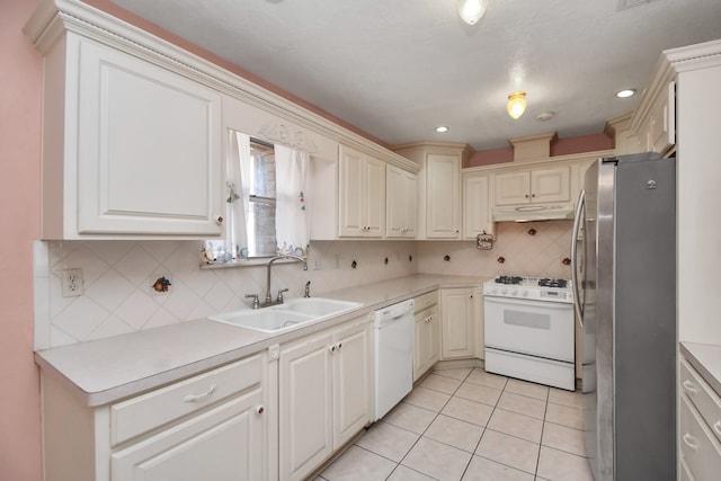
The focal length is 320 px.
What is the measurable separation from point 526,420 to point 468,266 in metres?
1.89

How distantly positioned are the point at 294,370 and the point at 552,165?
3193 mm

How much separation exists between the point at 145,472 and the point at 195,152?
1248mm

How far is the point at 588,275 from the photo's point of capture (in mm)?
1833

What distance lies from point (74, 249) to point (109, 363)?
56 centimetres

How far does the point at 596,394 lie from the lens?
1653mm

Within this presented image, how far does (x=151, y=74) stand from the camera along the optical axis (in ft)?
4.38

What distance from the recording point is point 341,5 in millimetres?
1534

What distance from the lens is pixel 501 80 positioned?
7.39 feet

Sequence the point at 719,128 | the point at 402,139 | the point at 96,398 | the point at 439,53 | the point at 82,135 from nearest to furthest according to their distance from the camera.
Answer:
the point at 96,398 → the point at 82,135 → the point at 719,128 → the point at 439,53 → the point at 402,139

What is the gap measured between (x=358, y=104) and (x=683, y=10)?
1922mm

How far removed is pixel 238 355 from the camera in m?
1.34

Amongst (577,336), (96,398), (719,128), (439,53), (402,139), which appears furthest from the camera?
(402,139)

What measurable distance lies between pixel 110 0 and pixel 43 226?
3.54 ft

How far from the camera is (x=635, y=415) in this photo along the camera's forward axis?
1567mm

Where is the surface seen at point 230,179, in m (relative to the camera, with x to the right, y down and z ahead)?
(-0.78, -0.36, 1.92)

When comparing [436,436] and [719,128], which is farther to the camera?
[436,436]

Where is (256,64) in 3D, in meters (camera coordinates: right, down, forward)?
(-0.66, -1.12, 2.05)

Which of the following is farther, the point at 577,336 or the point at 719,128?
the point at 577,336

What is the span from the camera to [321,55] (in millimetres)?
1951

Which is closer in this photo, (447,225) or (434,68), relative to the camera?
(434,68)

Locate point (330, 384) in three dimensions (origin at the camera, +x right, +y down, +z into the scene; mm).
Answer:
(-173, 837, 1870)

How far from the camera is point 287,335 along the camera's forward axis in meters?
1.59
